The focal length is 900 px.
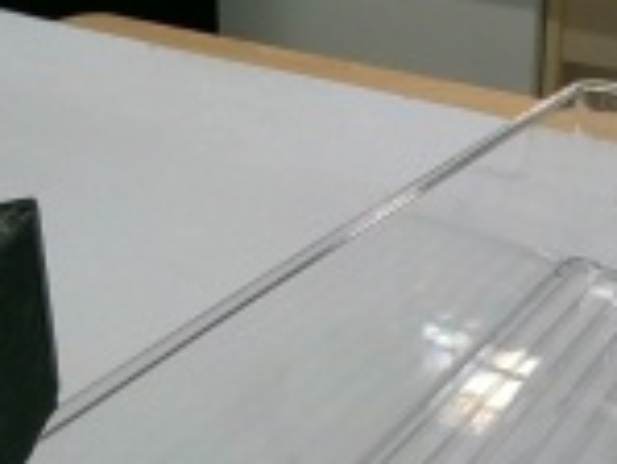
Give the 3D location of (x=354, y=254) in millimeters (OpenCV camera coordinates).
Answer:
(12, 5, 223)

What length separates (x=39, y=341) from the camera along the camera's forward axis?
0.091m

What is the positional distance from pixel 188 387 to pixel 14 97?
0.412 metres

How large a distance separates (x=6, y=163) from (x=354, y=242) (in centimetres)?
28.6

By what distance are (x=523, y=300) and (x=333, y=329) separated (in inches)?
4.65

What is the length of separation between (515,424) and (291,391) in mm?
78

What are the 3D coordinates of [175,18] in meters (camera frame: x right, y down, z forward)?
(-0.254, -0.416, 1.751)

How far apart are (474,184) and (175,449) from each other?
0.412 ft

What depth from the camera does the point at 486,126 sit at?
477 mm

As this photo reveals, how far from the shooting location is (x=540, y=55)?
1580 millimetres

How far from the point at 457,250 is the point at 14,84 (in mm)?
385

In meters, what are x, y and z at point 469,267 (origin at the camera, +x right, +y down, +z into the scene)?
(0.052, 0.011, 0.286)

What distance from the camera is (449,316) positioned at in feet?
0.923

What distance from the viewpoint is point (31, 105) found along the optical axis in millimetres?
537

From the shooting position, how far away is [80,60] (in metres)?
0.615

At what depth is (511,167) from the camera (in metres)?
0.292

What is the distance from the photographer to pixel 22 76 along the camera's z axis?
0.587 m

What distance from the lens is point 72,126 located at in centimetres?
50.1
